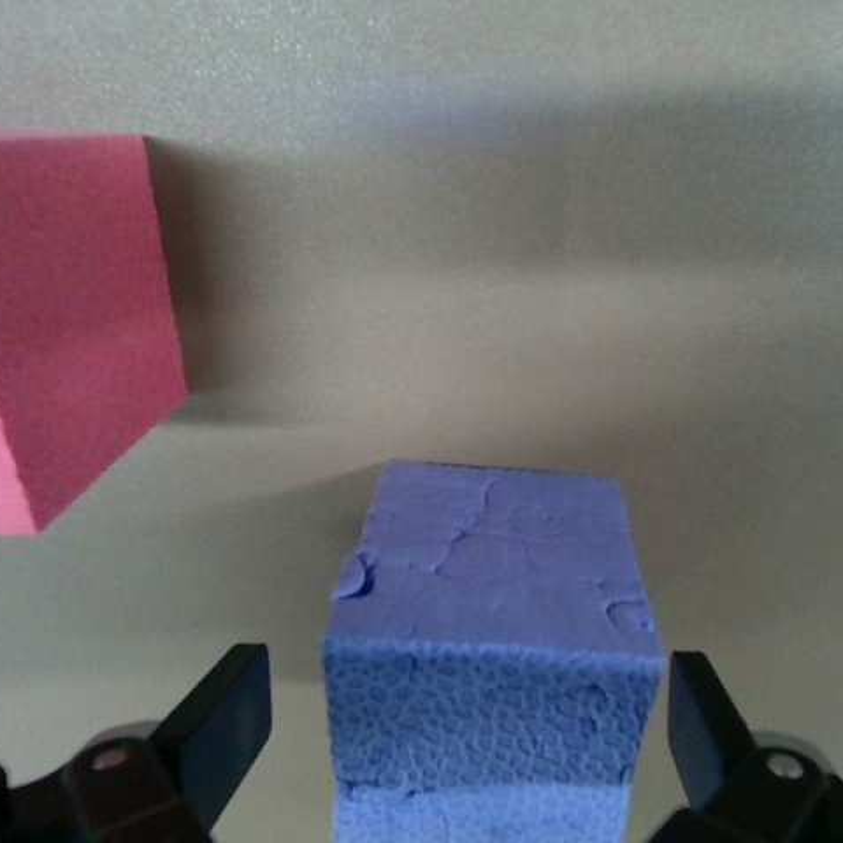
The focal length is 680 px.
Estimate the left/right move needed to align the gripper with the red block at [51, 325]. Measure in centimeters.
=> 7 centimeters left
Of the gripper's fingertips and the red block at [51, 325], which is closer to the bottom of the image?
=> the gripper's fingertips
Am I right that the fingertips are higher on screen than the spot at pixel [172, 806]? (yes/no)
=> yes
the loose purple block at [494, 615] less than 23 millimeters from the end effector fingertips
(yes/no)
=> no
